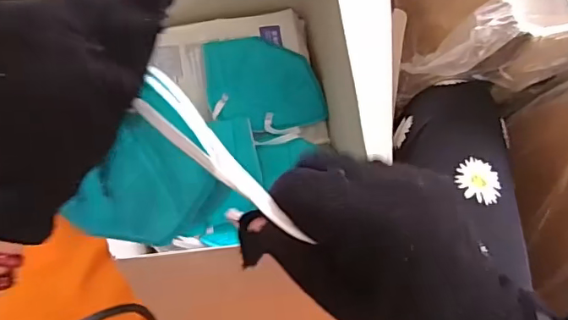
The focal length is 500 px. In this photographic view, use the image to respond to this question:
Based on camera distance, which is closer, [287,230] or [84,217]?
[287,230]

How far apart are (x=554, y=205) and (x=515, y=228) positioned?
0.318 feet

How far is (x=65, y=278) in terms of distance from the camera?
0.440 m

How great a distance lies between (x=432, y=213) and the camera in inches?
8.55

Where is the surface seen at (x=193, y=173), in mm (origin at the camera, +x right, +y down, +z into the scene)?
(-44, 7, 246)

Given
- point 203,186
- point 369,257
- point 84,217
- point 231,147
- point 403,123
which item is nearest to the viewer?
point 369,257

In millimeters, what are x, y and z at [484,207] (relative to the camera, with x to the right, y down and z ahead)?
(183, 44, 458)

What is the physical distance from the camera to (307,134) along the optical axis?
50.9cm

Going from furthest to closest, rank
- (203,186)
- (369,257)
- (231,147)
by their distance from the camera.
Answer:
(231,147)
(203,186)
(369,257)

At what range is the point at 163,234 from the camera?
0.271 meters

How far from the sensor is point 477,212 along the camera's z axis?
45.6 centimetres

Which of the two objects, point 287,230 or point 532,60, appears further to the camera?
point 532,60

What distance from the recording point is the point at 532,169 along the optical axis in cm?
55.2

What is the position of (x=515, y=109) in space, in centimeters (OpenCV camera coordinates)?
(26.2, -5.7, 56.8)

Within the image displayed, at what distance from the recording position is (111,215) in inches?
11.17

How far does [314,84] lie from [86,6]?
0.998 feet

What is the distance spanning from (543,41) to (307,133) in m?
0.239

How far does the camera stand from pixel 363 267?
208 mm

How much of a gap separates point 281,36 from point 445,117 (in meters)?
0.191

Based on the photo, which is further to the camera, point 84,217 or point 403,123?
point 403,123

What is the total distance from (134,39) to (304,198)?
0.113 metres

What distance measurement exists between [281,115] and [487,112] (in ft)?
0.690

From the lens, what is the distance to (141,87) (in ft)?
0.829
